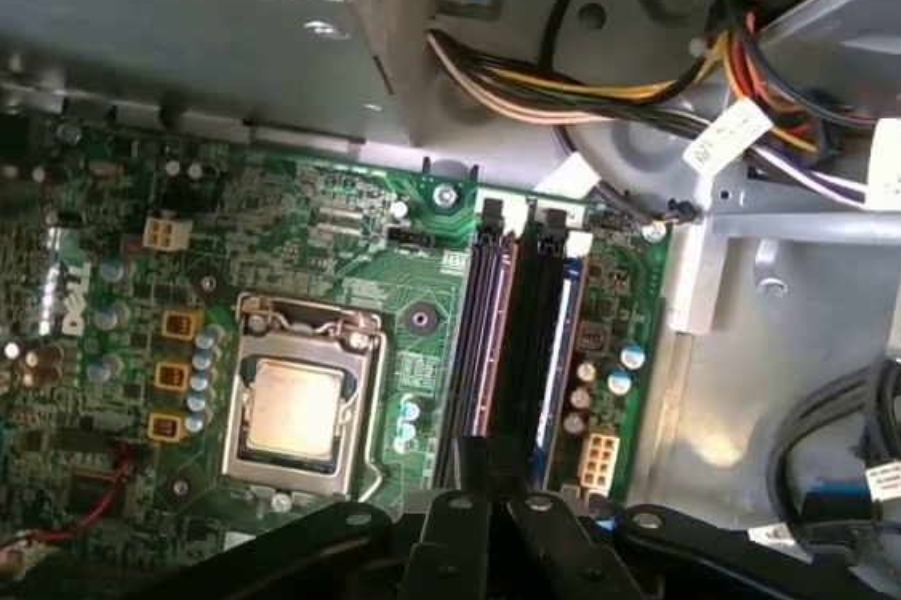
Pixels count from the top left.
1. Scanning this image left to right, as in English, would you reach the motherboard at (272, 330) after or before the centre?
Before.
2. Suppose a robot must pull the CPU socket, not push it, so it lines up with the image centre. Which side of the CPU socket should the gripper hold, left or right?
Right.
